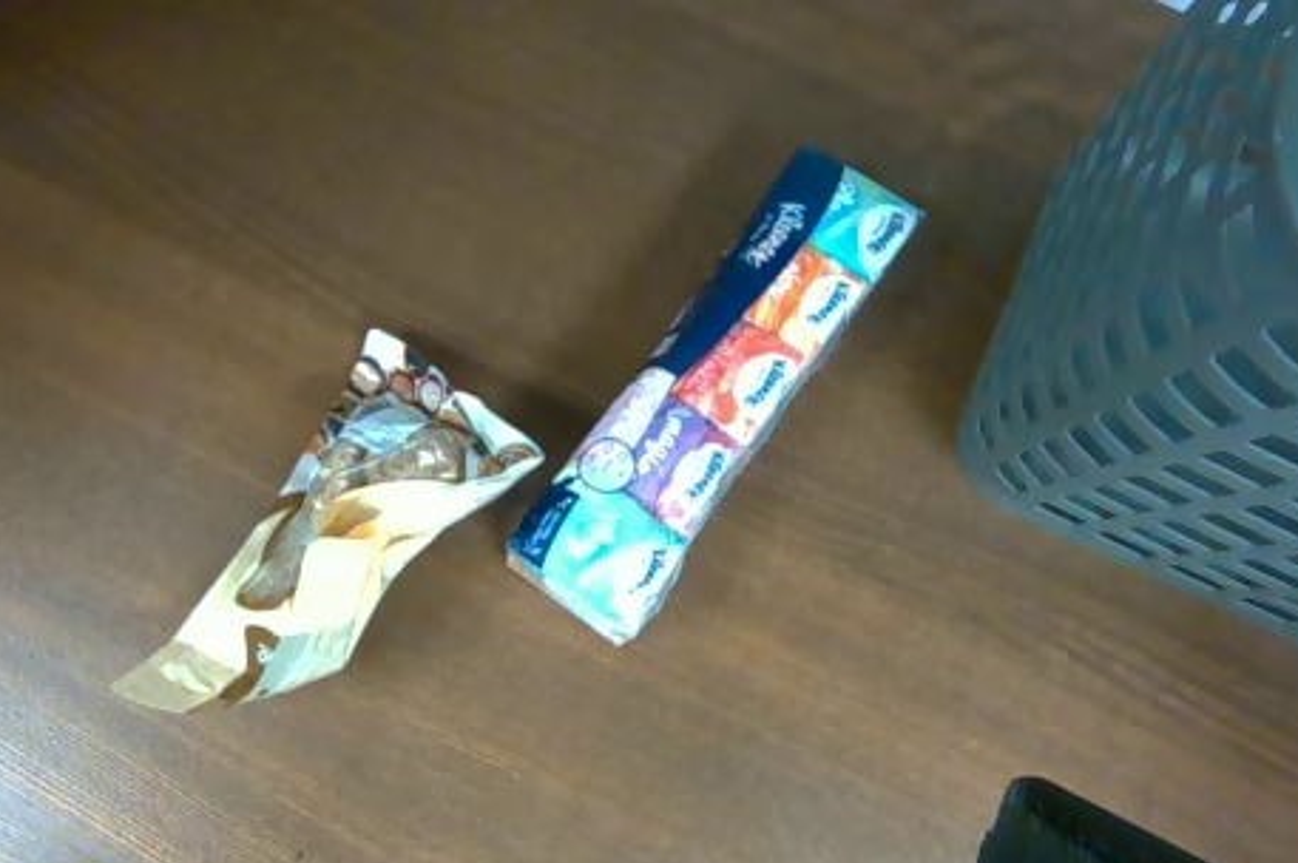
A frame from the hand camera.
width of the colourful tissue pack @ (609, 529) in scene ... 67 millimeters
